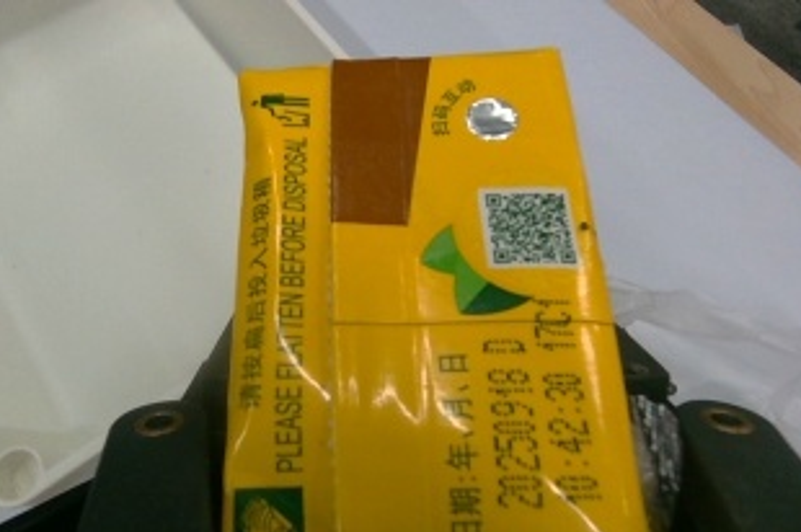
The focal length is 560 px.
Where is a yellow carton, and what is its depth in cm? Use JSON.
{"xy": [435, 497], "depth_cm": 6.4}
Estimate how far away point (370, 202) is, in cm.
7.7
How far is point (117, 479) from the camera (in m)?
0.065
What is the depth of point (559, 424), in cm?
6.6
